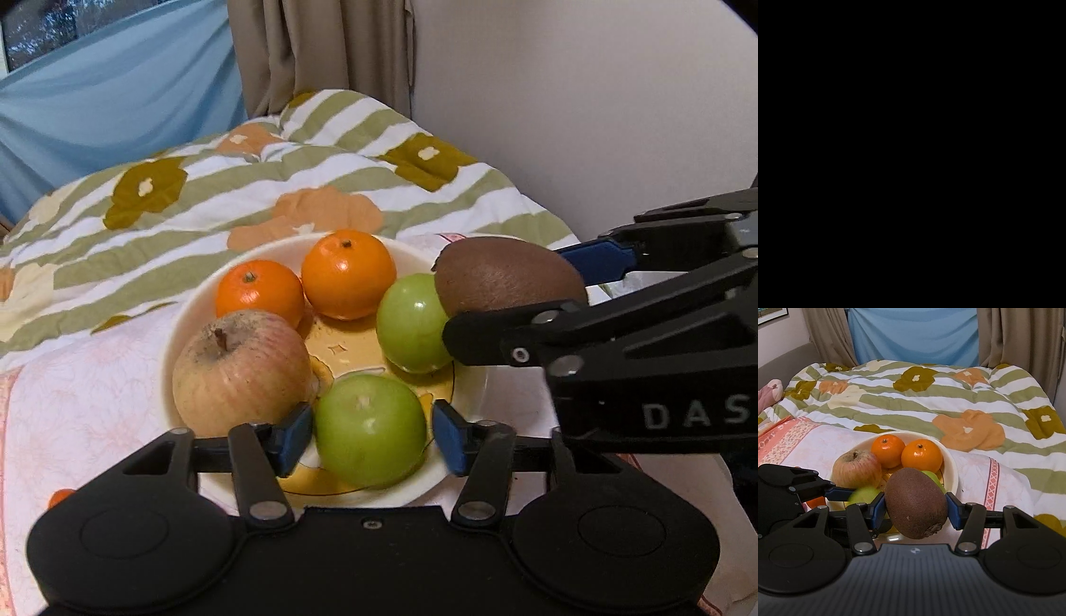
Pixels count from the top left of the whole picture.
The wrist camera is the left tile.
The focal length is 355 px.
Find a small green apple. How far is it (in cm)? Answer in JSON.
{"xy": [410, 325], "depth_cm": 18.6}
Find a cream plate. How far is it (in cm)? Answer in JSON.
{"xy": [474, 384], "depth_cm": 18.5}
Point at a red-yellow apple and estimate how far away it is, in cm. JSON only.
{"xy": [240, 372], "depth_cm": 14.4}
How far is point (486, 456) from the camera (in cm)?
8.9
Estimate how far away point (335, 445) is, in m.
0.139
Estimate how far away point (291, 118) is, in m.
0.932
